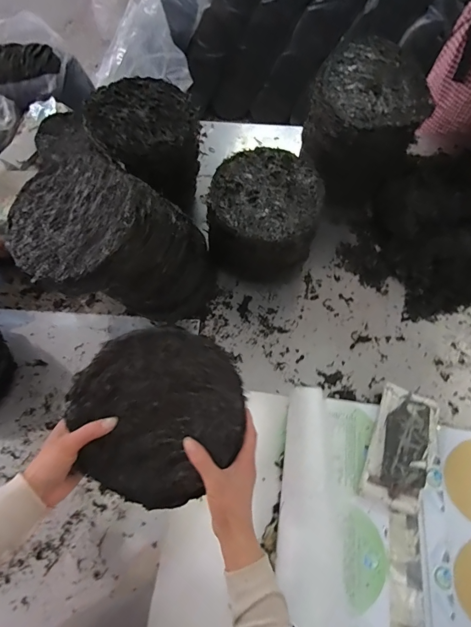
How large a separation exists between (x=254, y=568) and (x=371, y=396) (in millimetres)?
401

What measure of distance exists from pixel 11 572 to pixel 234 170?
0.771 metres

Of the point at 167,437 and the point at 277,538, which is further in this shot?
the point at 277,538

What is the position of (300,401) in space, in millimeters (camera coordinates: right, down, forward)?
(112, 150, 626)

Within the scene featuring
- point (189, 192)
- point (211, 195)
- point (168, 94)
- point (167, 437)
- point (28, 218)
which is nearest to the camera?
point (167, 437)

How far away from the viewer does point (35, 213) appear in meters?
0.554

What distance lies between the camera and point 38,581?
59.4cm

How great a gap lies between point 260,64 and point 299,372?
1.566 meters

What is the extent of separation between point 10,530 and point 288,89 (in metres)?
1.903

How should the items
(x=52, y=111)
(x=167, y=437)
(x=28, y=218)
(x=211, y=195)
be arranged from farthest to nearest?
(x=52, y=111), (x=211, y=195), (x=28, y=218), (x=167, y=437)

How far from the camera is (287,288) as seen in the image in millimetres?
787

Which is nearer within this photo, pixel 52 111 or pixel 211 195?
pixel 211 195

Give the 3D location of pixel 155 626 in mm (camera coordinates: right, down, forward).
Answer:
(-121, 473, 554)

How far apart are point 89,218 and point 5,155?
0.501 m

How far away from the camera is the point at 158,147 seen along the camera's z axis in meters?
0.644

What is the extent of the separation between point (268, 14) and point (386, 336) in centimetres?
145.4

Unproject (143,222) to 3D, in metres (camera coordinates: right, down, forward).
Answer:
(-0.140, -0.138, 0.557)

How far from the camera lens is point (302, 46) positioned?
155.4cm

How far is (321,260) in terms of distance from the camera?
812 millimetres

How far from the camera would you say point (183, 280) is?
70.7cm

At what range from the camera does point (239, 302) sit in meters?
0.777

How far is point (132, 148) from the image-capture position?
63.0 centimetres

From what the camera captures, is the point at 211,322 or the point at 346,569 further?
the point at 211,322
